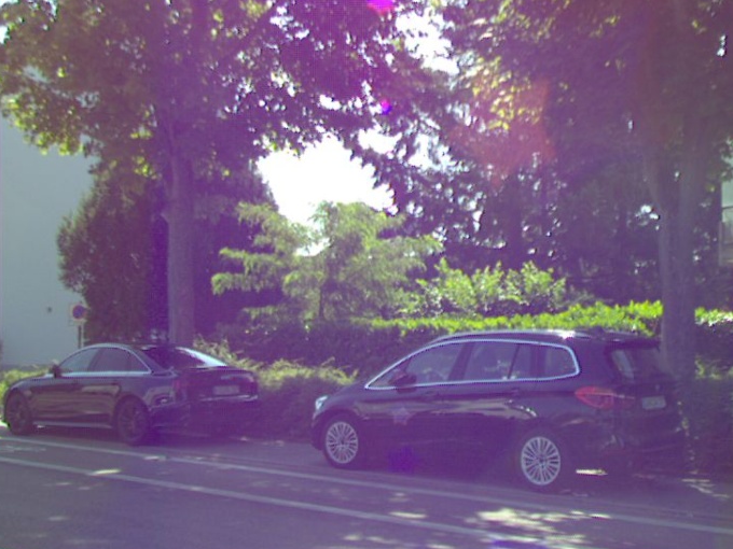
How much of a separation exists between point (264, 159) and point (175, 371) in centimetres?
544

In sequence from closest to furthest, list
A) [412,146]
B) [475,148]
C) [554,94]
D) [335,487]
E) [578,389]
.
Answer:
[578,389] → [335,487] → [554,94] → [475,148] → [412,146]

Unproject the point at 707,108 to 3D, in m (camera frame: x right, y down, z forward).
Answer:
(3.84, -1.82, 12.09)

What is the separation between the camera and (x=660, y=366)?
11197mm

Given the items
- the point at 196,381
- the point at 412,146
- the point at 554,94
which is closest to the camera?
the point at 554,94

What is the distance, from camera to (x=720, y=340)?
757 inches

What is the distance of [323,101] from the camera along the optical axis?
2041 cm

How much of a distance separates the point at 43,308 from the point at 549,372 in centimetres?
2874

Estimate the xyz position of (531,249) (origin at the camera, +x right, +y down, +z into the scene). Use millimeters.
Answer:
(5807, -852, 37672)

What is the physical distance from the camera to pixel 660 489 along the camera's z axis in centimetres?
1105

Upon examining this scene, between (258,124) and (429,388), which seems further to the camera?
(258,124)

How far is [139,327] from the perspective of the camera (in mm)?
25746

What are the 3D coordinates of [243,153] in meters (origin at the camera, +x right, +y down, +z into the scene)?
(-2.17, -2.08, 19.13)

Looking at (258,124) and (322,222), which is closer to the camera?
(258,124)

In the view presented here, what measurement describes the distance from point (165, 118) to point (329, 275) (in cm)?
541

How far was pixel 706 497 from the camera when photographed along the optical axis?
1046 cm

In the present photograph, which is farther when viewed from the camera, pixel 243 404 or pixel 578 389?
pixel 243 404

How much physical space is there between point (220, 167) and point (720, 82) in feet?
37.9

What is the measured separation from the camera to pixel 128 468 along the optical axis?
12.6 metres

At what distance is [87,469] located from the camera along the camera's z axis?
12.5m

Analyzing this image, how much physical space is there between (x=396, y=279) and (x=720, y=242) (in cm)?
739

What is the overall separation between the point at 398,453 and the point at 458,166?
25.4 m

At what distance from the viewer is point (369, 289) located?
24.1 metres
